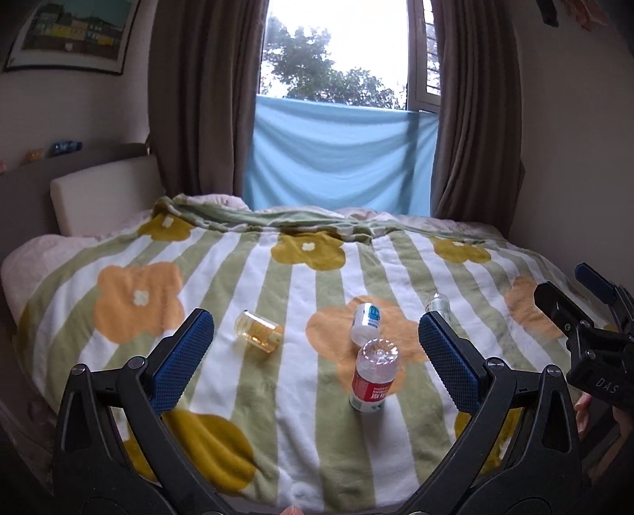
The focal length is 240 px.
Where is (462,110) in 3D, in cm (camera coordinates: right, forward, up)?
(76.2, 98.4, 69.8)

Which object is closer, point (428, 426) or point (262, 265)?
point (428, 426)

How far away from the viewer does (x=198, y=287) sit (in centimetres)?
57.0

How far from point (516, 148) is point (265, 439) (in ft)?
5.440

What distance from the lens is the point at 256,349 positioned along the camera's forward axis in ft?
1.405

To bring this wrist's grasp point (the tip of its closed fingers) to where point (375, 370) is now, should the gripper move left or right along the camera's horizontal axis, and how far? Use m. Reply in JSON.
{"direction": "right", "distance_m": 0.076}

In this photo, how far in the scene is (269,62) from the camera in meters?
1.080

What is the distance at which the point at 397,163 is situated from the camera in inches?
51.07

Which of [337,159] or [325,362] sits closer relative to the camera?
[325,362]

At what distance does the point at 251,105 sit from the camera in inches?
40.58

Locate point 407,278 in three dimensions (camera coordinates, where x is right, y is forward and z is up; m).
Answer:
(0.266, 0.682, -0.104)

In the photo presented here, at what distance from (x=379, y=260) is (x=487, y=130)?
1040 mm

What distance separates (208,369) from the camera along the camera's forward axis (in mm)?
356

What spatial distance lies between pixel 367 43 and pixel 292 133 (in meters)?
0.732

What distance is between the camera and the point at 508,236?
116.4 cm

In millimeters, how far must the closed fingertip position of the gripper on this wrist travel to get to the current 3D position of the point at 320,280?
537

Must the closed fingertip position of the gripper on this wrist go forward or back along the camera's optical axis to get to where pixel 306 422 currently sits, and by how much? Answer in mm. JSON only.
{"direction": "forward", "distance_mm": 162}

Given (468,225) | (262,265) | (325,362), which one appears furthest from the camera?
(468,225)

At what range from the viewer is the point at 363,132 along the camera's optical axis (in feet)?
4.030

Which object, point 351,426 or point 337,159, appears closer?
point 351,426

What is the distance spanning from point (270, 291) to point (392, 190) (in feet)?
3.382

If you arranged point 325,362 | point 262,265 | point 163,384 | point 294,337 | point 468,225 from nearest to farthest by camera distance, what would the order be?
point 163,384 → point 325,362 → point 294,337 → point 262,265 → point 468,225

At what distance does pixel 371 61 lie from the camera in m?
1.096

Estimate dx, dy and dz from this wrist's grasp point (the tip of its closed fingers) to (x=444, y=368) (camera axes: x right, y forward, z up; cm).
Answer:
(5.3, -4.8, -1.8)

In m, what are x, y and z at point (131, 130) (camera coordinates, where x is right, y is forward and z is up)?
(-0.977, 0.901, 0.590)

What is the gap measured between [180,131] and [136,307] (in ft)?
3.188

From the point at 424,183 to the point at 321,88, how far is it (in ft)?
2.665
